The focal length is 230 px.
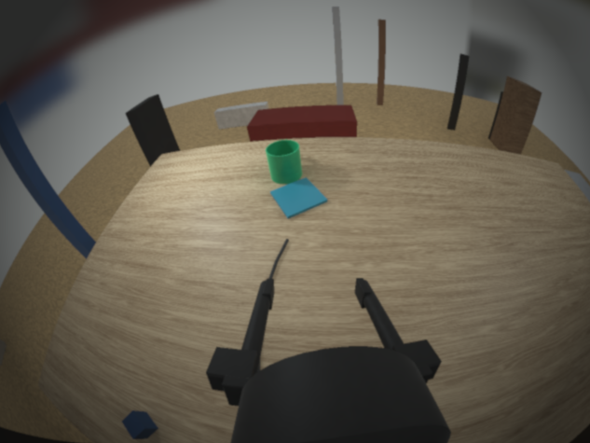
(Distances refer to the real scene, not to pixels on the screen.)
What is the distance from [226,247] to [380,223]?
1.027 feet

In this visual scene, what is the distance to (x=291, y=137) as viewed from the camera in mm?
1645

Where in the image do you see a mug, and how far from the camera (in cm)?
(285,164), 52.1 cm

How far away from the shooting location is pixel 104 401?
0.734ft

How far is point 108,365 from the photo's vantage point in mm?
276

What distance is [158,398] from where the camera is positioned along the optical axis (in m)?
0.246

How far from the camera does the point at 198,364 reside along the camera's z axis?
292 mm

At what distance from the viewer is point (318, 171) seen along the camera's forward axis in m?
0.588

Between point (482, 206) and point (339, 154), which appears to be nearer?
point (482, 206)

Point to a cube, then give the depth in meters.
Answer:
[140,424], 0.187 meters

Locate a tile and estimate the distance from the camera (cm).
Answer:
(297,197), 51.5 cm

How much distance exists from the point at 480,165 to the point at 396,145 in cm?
29.3

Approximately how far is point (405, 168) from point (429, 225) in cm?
20.5

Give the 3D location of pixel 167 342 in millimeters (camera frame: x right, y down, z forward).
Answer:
(-218, 207, 316)

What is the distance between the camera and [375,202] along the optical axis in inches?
19.23

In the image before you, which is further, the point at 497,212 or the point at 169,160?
the point at 169,160

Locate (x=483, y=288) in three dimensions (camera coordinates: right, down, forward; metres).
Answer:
(0.344, 0.123, 0.313)

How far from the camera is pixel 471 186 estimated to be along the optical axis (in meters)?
0.496

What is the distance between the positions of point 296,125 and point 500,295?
5.119 feet

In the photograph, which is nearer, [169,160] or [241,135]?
[169,160]
